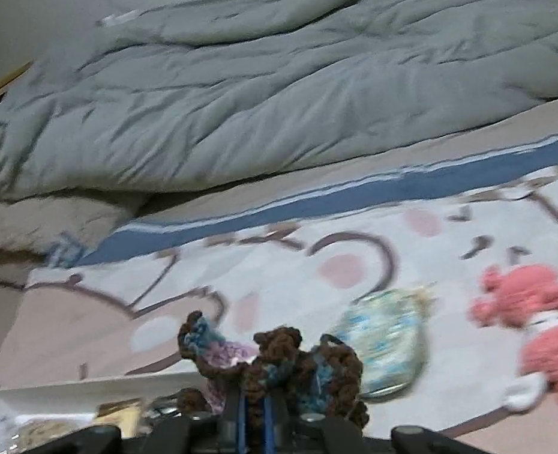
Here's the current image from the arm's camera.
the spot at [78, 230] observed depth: 68.8 cm.
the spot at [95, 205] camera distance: 72.9 cm.
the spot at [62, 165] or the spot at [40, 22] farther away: The spot at [40, 22].
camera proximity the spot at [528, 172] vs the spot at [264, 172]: The spot at [528, 172].
